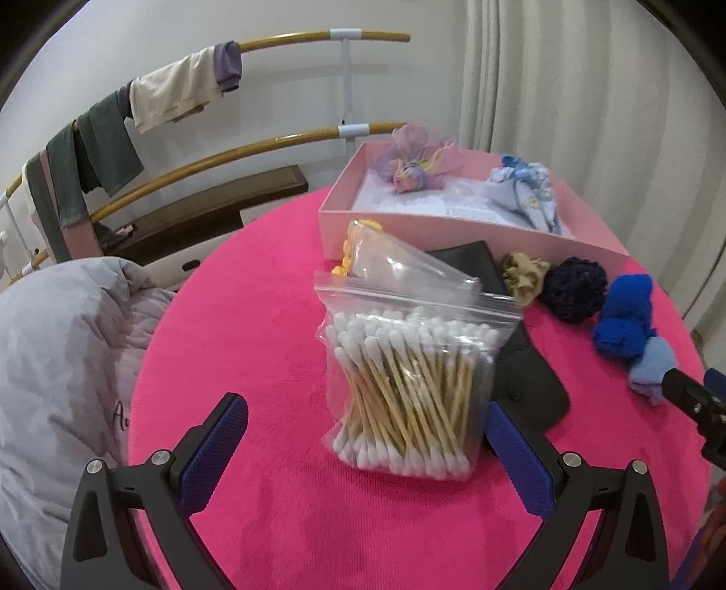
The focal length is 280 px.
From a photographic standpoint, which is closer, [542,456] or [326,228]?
[542,456]

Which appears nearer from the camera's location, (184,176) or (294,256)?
(294,256)

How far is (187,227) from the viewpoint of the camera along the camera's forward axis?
1036mm

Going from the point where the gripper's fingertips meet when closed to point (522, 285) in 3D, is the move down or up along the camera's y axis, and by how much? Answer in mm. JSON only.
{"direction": "up", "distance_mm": 57}

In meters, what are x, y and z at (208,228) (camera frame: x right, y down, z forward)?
(-0.691, -0.397, 1.096)

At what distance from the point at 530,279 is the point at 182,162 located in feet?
5.146

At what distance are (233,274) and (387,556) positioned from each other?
10.19 inches

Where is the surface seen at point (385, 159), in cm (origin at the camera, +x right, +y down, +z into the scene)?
(3.3, -21.7, 34.9)

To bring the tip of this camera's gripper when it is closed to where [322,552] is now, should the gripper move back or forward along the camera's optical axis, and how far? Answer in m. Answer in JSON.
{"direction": "back", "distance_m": 0.026}

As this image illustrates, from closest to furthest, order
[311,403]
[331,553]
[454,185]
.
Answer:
[331,553] → [311,403] → [454,185]

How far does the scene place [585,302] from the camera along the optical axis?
16.6cm

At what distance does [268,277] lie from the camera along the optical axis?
24.6 cm

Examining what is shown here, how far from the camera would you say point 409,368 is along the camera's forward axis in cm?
11.0

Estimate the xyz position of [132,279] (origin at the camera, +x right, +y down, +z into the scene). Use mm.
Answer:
(-490, -78, 454)

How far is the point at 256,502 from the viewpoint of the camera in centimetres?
12.2

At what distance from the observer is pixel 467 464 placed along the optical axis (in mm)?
109

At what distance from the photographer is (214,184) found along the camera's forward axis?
1230mm

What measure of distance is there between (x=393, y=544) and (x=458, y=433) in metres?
0.069

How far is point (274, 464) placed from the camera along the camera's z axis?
0.455ft

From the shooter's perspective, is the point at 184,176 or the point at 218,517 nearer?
the point at 218,517

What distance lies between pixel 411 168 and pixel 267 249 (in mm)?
210

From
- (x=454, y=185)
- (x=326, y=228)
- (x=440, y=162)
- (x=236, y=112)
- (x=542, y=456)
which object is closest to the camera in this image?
(x=542, y=456)

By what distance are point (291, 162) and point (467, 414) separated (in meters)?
1.532

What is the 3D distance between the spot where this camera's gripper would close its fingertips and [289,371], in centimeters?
7.0

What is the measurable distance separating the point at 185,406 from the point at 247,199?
1127mm

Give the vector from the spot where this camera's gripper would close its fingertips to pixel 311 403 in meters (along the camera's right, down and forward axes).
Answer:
(-0.030, 0.018, 0.035)

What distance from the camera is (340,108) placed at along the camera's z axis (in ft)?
3.884
